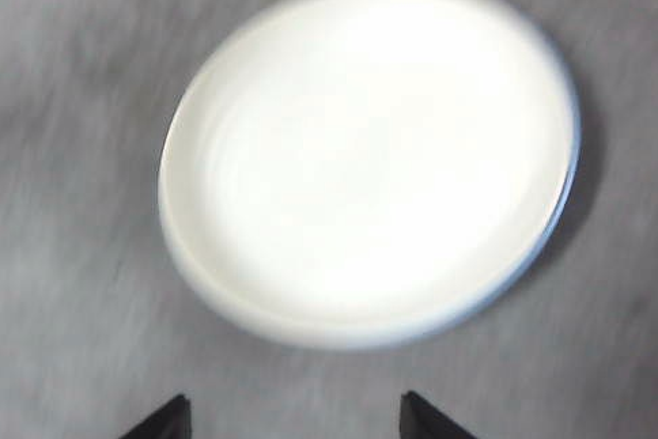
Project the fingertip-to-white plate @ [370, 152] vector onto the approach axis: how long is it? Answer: Roughly 223mm
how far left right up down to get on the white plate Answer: Right: 41mm / up: 11mm
